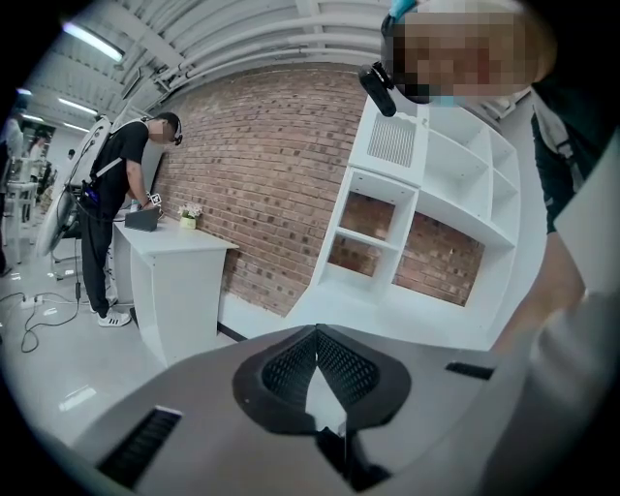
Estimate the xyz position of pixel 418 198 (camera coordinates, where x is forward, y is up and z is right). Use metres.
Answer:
(0.517, 0.214, 0.464)

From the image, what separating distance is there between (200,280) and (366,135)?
3.387ft

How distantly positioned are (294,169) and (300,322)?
83.9 cm

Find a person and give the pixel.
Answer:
(121,193)

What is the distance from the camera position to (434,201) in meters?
0.476

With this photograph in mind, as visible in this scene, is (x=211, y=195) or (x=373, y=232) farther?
(x=211, y=195)

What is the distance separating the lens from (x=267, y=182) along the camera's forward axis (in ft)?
2.842

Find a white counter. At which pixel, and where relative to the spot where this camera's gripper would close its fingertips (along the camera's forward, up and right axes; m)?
(173, 261), offset (0.374, -0.001, -0.583)

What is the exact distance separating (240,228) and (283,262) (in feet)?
1.230

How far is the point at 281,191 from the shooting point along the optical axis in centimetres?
85.2

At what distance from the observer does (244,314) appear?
913 mm

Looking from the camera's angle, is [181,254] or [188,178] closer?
[181,254]

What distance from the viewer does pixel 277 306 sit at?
0.895 m

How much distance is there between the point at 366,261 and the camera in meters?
0.782

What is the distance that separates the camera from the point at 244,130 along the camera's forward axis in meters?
0.881

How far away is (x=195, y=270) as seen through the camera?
61.5cm

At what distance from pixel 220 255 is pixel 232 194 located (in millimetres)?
448

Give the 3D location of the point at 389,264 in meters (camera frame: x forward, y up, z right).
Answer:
(0.533, -0.067, 0.317)

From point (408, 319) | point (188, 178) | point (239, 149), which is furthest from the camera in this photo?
point (188, 178)
